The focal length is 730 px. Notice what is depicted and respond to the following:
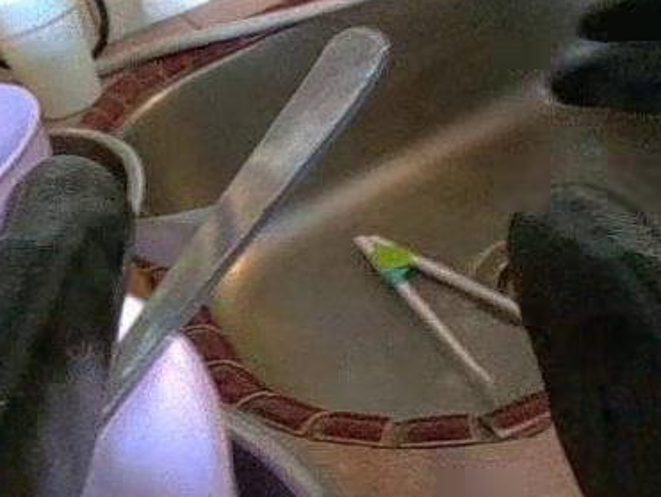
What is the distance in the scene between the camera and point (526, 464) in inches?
6.61

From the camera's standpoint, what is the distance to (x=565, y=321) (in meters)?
0.088

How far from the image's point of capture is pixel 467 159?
1.776 feet

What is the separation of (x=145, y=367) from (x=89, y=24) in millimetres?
400

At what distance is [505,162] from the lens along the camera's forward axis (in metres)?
0.535

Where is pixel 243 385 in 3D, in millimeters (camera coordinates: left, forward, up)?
(26, 210, -39)

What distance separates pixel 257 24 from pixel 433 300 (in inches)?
8.07

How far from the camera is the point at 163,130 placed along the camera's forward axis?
41.7cm

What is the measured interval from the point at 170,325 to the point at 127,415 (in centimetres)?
2.0

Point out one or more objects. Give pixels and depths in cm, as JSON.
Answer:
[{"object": "metal handle", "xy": [266, 173], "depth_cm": 12.7}]

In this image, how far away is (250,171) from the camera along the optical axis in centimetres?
12.9

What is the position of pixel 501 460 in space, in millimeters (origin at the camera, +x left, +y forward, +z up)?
(-38, 170, -47)

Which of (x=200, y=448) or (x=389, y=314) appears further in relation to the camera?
(x=389, y=314)

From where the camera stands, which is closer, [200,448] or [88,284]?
[88,284]

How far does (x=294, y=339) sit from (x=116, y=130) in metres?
0.164

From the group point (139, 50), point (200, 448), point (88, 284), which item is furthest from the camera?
point (139, 50)

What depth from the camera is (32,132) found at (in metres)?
0.223

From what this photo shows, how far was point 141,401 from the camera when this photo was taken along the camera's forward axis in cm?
13.0
